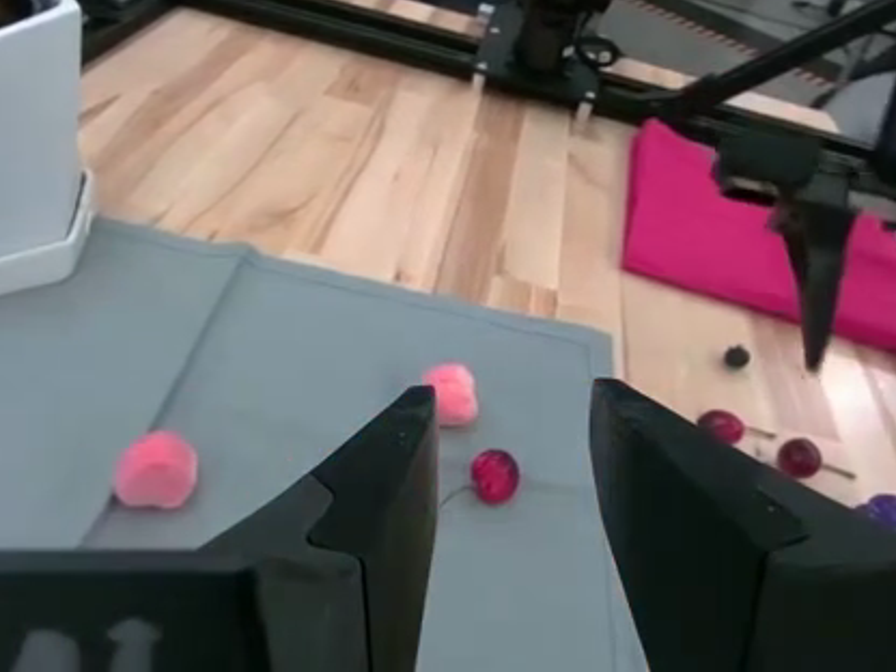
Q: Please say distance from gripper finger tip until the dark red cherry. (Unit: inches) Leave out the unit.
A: 8.8
